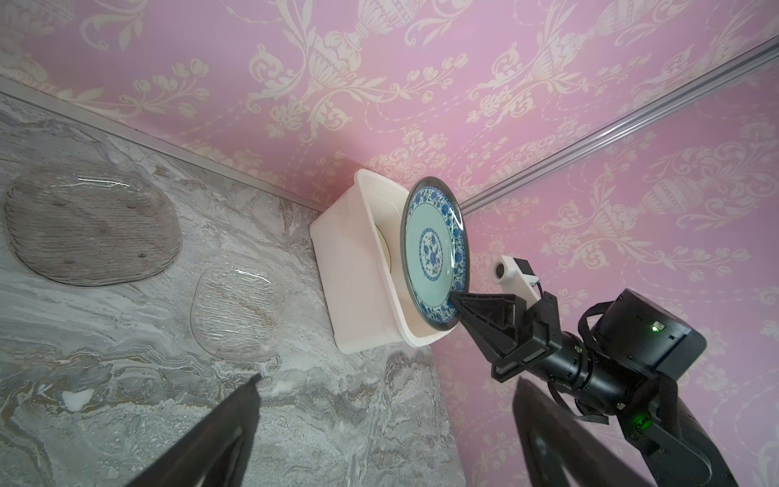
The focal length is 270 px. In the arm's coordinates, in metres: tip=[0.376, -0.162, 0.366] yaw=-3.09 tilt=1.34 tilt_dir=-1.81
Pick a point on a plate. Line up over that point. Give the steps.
Plate: pixel (434, 239)
Spot straight below the gripper: (94, 468)
Offset right in the picture ~ 0.138 m
Offset up in the picture ~ 0.185 m
Picture right, in the arm's axes = (cos(yaw), sin(yaw)) = (cos(-3.09), sin(-3.09)) = (-0.999, -0.052)
Picture up, in the arm's axes = (-sin(yaw), cos(yaw)) = (0.052, -0.999)
Move = offset right * picture right + offset up * picture up = 0.138 * (-0.999, -0.052) + 0.185 * (0.052, -0.999) = (-0.128, -0.192) m
New position = tip + move = (0.376, -0.162) + (-0.128, -0.192) = (0.248, -0.354) m
Distance to move = sqrt((-0.128)**2 + (-0.192)**2) = 0.231 m
Lined up already (within 0.02 m)? 0.231 >= 0.02, so no
